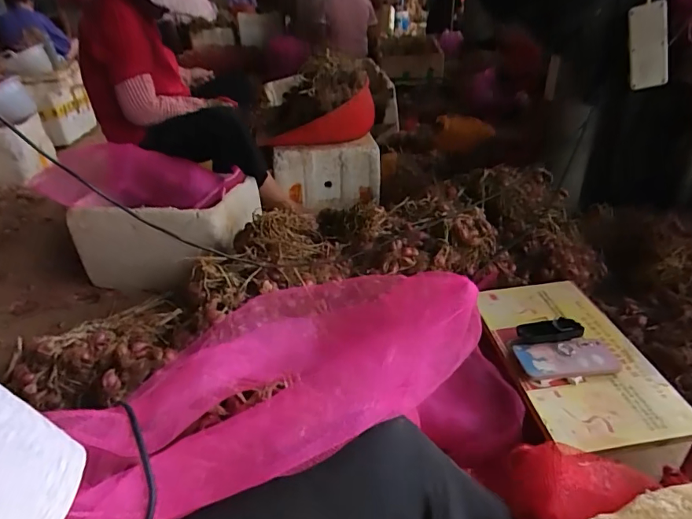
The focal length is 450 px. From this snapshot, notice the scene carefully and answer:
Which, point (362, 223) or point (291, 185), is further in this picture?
point (291, 185)

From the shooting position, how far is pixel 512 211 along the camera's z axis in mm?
1235

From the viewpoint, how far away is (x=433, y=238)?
3.488 ft

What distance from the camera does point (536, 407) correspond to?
72.1 cm

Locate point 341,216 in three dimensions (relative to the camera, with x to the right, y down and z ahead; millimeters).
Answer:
(-11, -107, 1131)

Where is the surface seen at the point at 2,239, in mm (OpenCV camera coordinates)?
(-1274, -74, 1686)

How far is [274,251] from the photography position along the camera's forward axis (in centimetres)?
102.0

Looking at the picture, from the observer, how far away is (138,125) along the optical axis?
144.6 cm

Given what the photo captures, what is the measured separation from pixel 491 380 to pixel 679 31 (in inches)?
37.82

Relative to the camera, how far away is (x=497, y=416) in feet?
2.492

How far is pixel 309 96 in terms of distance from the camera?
141.1cm

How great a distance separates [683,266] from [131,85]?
1575 millimetres

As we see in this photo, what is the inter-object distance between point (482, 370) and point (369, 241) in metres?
0.406

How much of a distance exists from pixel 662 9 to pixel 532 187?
488 millimetres

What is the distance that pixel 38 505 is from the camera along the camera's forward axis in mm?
279

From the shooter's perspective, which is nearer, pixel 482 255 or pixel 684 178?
pixel 482 255

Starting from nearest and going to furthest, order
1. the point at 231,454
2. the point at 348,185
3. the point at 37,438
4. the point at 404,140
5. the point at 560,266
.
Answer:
the point at 37,438 < the point at 231,454 < the point at 560,266 < the point at 348,185 < the point at 404,140

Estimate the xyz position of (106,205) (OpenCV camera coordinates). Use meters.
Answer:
(-0.662, -0.149, 1.255)

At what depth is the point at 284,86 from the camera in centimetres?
188.2

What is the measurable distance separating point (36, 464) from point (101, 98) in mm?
1509

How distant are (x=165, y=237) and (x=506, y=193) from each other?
0.912 meters

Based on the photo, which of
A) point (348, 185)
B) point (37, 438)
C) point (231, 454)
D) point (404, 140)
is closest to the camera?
point (37, 438)

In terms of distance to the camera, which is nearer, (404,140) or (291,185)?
(291,185)
